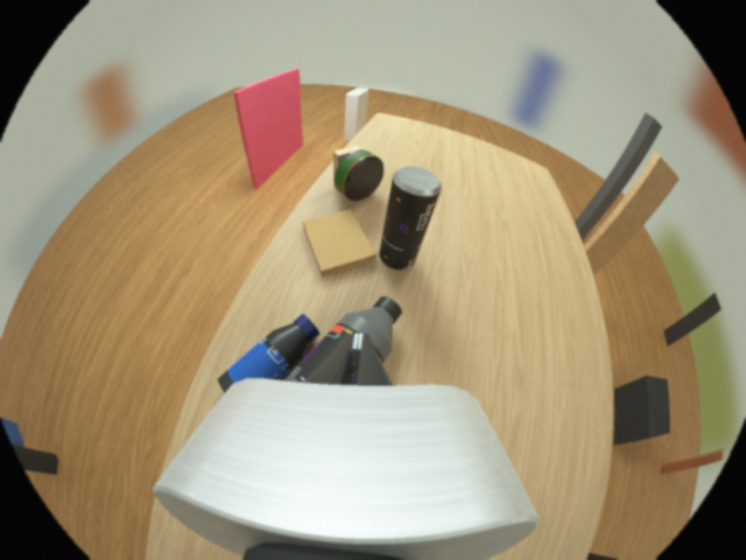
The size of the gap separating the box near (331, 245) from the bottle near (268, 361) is 6.7 centimetres.
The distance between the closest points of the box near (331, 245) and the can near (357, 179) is 2.3 centimetres.
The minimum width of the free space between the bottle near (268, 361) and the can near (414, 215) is 13.0 centimetres.
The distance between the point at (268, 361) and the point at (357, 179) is 28.6 centimetres.
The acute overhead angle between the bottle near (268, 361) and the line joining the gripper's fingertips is 48 deg.
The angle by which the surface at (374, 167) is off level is 90 deg.
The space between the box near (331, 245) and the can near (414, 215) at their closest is 0.6 centimetres.
